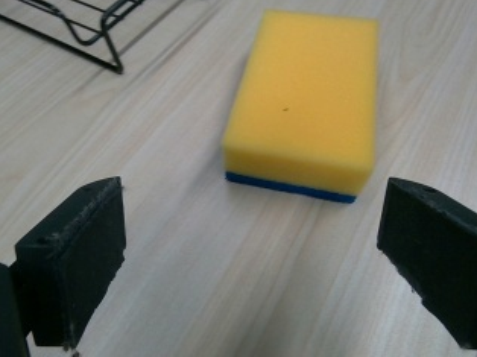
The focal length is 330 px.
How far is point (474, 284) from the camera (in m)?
0.066
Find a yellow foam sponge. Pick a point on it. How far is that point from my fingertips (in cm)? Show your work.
Where the fingertips would meet: at (251, 196), depth: about 11.4 cm
Yellow foam sponge: at (304, 99), depth: about 16.4 cm
Ahead = object depth - fingertip depth = 16.4 - 11.4 = 5.0 cm
Right of the fingertips: about 3.1 cm
Down from the fingertips: about -4.5 cm
Straight-line distance = sqrt(ahead^2 + right^2 + down^2) = sqrt(5.0^2 + 3.1^2 + (-4.5)^2) = 7.4 cm
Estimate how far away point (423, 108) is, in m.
0.200
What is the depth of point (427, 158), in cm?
18.2
